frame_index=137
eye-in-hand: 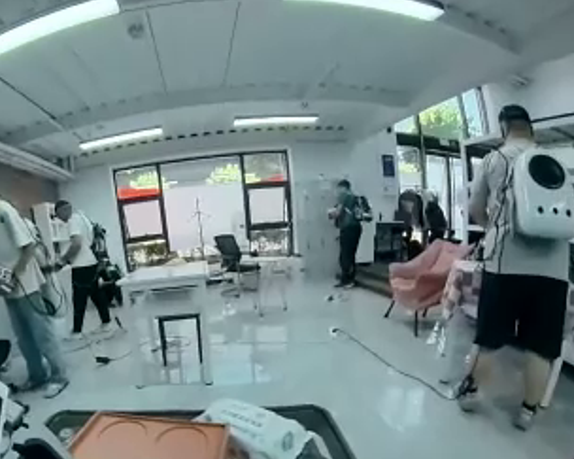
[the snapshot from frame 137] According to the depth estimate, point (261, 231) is 504 centimeters from the camera.
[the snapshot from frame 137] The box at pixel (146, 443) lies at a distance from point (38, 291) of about 167 centimeters.
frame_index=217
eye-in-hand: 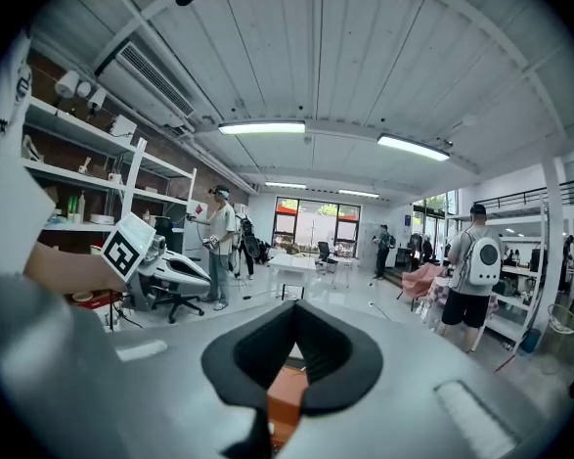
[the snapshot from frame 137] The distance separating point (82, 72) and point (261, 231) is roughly 349 centimeters.
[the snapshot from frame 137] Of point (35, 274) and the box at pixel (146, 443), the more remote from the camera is point (35, 274).
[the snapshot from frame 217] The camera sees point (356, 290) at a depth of 311 centimeters.
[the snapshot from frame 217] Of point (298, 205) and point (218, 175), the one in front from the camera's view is point (218, 175).
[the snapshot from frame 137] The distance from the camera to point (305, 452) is 41 centimeters.
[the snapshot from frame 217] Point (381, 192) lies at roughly 394 centimeters from the camera.
